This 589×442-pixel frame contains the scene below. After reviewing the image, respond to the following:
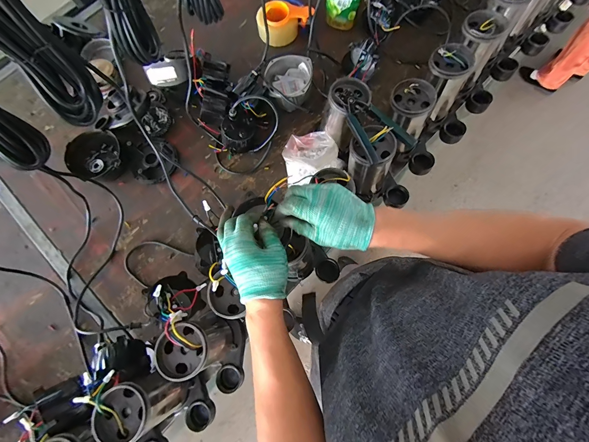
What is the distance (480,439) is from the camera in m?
0.172

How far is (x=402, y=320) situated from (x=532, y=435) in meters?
0.149

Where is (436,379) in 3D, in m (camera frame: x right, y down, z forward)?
(0.118, 0.133, 0.224)

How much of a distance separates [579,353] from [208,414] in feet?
2.023

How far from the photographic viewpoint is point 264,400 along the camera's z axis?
32.4cm

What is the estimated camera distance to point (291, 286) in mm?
645

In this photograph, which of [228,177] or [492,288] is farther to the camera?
[228,177]

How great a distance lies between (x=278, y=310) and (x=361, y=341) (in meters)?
0.113

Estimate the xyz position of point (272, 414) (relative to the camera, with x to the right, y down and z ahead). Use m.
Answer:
(-0.026, 0.228, 0.315)

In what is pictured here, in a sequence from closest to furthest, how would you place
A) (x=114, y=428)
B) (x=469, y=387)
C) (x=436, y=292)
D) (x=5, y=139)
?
(x=469, y=387)
(x=436, y=292)
(x=5, y=139)
(x=114, y=428)

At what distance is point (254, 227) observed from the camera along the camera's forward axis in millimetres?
383

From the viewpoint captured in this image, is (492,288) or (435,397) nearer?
(435,397)

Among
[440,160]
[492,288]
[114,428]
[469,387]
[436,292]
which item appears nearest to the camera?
[469,387]

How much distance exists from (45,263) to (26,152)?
1.430 ft

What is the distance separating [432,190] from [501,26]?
3.218 feet

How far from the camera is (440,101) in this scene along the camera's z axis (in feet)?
2.097

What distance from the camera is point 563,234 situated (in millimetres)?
319

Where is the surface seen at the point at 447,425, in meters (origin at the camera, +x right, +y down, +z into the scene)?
(0.109, 0.145, 0.190)

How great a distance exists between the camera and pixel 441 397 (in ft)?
0.687

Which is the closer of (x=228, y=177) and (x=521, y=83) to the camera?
(x=228, y=177)

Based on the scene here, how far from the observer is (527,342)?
192mm

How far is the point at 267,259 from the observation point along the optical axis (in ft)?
1.194

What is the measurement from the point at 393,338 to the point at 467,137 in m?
2.064
